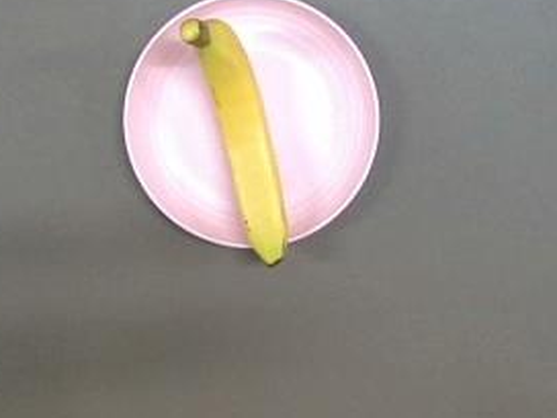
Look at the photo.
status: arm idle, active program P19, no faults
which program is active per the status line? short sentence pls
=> The active program is P19.
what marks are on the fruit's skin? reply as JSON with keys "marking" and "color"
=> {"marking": "small specks", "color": "dark brown"}
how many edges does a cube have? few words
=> 12 edges
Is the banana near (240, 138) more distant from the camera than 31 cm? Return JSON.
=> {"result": true}
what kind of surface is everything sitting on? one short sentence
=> Everything is on a plain grey surface.
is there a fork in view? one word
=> No
